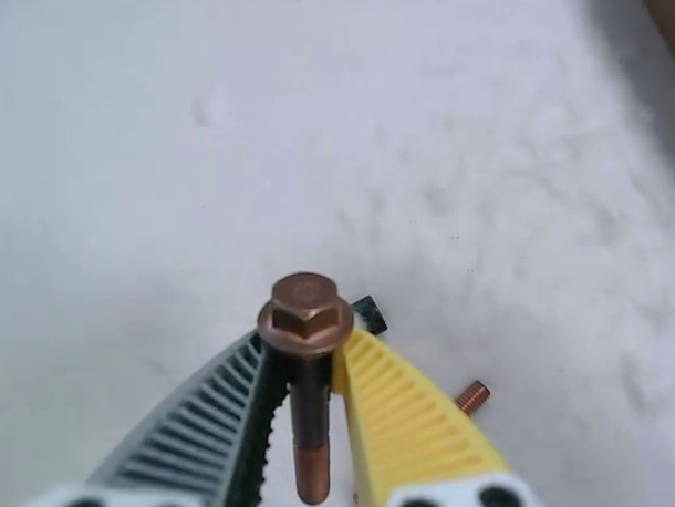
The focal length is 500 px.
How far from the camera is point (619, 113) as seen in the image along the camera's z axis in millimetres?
244

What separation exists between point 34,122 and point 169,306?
0.133 m

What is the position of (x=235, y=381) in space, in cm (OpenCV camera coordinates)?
(-2.1, 2.6, 10.1)

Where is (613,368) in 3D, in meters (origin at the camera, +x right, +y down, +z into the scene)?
(0.122, 0.051, 0.223)

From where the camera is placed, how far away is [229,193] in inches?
10.06

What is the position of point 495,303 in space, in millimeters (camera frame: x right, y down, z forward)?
(73, 23, 232)

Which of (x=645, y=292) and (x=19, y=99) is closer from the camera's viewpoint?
(x=645, y=292)

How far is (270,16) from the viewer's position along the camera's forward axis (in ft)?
0.898

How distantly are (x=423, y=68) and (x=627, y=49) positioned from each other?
10.1 cm

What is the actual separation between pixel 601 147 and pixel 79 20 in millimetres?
291

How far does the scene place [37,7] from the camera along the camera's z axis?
0.292 meters

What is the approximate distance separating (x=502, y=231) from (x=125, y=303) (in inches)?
7.41

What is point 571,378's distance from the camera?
22.3 centimetres

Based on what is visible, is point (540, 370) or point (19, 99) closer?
point (540, 370)

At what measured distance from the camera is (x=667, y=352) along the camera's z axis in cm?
22.2

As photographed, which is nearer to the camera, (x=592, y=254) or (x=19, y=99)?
(x=592, y=254)

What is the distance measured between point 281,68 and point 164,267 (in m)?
0.121

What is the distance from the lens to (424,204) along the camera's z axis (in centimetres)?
24.4

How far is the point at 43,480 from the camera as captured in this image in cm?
23.6

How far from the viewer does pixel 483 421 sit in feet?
0.732

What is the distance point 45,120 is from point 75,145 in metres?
0.025
